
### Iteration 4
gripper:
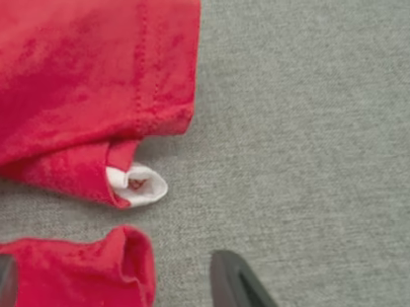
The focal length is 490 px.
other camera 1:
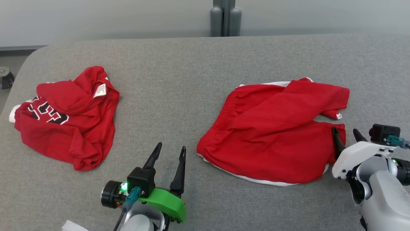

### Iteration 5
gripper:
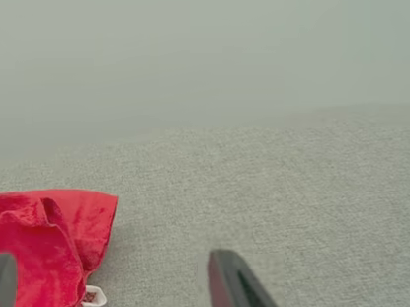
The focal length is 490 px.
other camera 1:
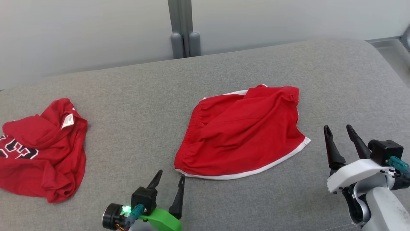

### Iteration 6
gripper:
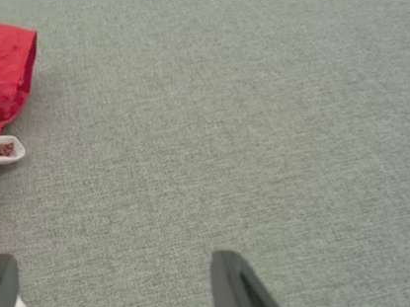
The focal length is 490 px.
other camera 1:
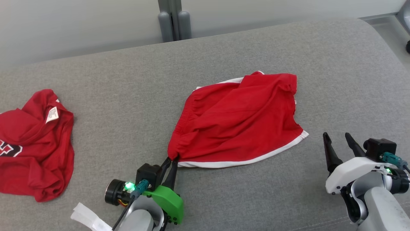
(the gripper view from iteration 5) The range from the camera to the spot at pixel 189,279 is 26.6 cm.
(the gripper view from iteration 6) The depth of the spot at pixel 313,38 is 29.3 cm.
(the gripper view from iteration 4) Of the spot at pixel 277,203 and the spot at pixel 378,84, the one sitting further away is the spot at pixel 378,84.
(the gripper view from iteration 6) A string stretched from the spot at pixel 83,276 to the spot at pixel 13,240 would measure 3.3 cm.
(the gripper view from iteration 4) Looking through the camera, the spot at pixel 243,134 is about 17.8 cm away.
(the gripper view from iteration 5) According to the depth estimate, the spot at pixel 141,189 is 35.3 cm from the camera.
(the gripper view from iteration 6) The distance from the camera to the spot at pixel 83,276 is 16.6 cm.
